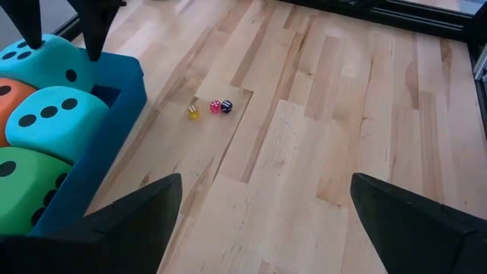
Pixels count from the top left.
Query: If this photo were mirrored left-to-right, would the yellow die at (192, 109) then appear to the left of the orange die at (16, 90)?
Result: Yes.
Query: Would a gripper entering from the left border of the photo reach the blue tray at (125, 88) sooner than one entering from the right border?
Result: Yes.
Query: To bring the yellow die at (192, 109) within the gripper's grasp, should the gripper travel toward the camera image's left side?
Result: Yes.
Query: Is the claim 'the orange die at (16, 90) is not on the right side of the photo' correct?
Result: Yes.
